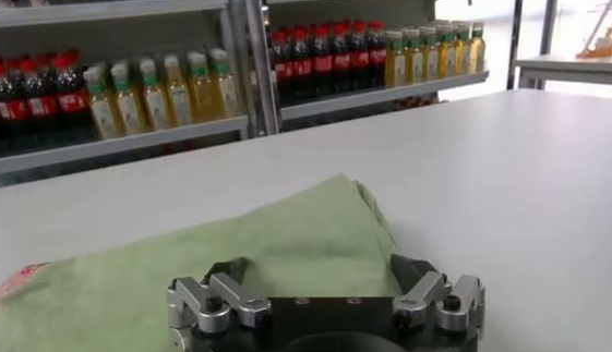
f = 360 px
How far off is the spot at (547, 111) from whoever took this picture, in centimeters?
Roughly 65 centimeters.

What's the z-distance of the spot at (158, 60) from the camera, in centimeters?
108 centimeters, roughly.

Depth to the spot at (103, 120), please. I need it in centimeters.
It's roughly 101 centimeters from the lens.

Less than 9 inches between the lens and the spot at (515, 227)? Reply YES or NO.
NO.

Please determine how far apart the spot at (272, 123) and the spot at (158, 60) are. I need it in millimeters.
About 398 millimeters apart.

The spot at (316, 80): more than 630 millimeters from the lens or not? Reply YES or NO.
YES.

